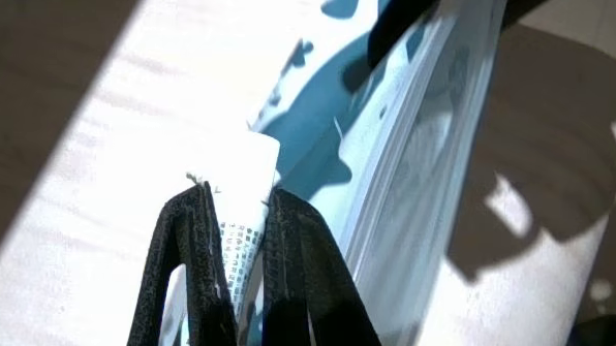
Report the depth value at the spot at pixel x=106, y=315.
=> 239 mm
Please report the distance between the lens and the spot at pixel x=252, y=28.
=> 289 mm
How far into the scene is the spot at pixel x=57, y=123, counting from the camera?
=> 269 mm
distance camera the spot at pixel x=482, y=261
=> 254 mm
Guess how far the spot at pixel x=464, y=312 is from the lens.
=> 247 mm
